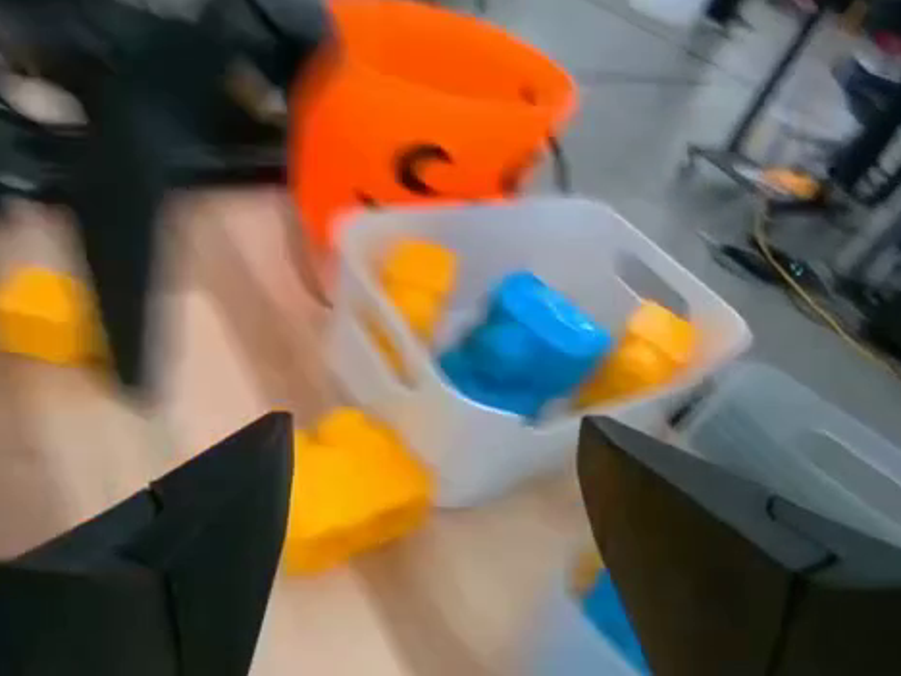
Checking alignment with the white bin at (557, 235): does the arm go left or right?
I'm going with right.
Along the approach axis only, how far from the fingertips to the white bin at (557, 235)?
0.304 meters or so.
Along the line the hand is pointing, how far ahead of the fingertips does the orange bucket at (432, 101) lie?
It's 0.257 meters.
How far do you have to raise or lower the gripper, in its own frame, to point straight at the orange bucket?
I'd say 0.054 meters up.
